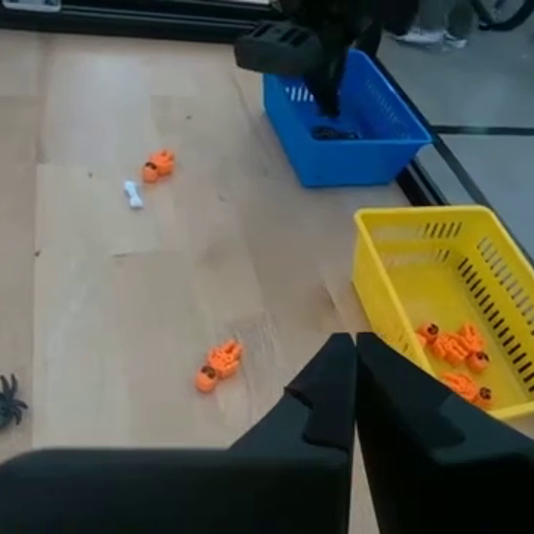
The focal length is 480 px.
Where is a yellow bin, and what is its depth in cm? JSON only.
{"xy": [478, 303], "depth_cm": 35.8}
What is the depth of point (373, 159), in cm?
40.4
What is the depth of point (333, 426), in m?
0.06
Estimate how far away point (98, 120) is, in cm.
41.3
